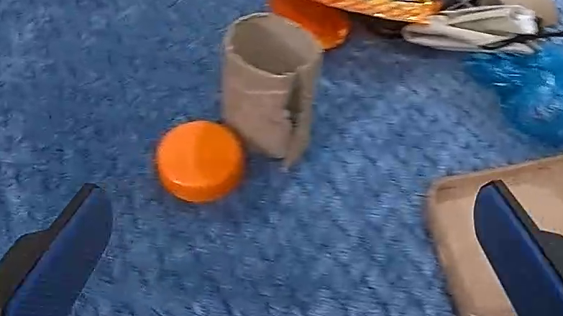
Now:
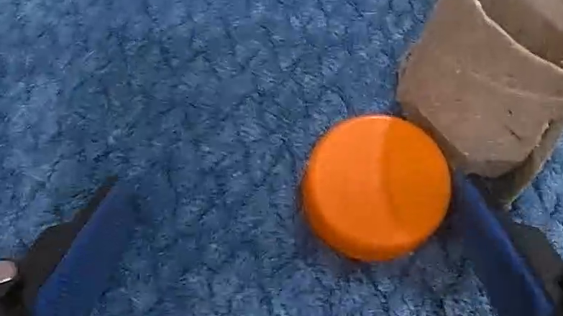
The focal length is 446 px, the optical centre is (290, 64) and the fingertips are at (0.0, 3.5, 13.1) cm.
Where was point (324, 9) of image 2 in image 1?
[182, 69]
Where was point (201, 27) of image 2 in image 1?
[107, 82]
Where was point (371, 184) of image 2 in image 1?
[190, 157]
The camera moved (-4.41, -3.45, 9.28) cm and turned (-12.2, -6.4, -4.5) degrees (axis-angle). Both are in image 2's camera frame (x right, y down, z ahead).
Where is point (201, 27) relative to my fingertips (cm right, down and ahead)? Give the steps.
In image 1: (107, 82)
Lens distortion: small
Corrected for the turn = (107, 82) rotated by (12.2, 6.4, 4.5) degrees = (163, -25)
Parallax in y = -25 - 27 = -52 px
Pixels from centre = -25 - 64 = -89 px
Depth = (focal length * move down - pixels from centre * move ahead) / parallax = (446 * (-3.45) - (-89) * 9.28) / (-52) = (-1538.7 - (-825.92)) / (-52) = -712.78 / (-52) = 13.7 cm
Right of the camera = (x - centre x) * depth / focal length = (201 - 290) * 13.7 / 446 = -2.7 cm
Down from the camera = (y - centre y) * depth / focal length = (27 - 64) * 13.7 / 446 = -1.1 cm
From the fingertips = (right, down, depth) - fingertips = (-2.7, -1.1, 13.7) - (0.0, 3.5, 13.1) = (-2.7, -4.6, 0.6) cm
If I closed now, would that point be between the fingertips? no
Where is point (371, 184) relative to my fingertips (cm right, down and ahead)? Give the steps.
In image 1: (190, 157)
Lens distortion: small
Corrected for the turn = (190, 157) rotated by (12.2, 6.4, 4.5) degrees = (240, 54)
Parallax in x = 240 - 371 = -131 px
Pixels from centre = 240 - 290 = -50 px
Depth = (focal length * move right - pixels from centre * move ahead) / parallax = (446 * (-4.41) - (-50) * 9.28) / (-131) = (-1966.86 - (-464)) / (-131) = -1502.86 / (-131) = 11.5 cm
Right of the camera ~ 2.2 cm
Down from the camera ~ 3.2 cm
From the fingertips = (right, down, depth) - fingertips = (2.2, 3.2, 11.5) - (0.0, 3.5, 13.1) = (2.2, -0.3, -1.6) cm
If I closed now, would that point be between the fingertips? maybe
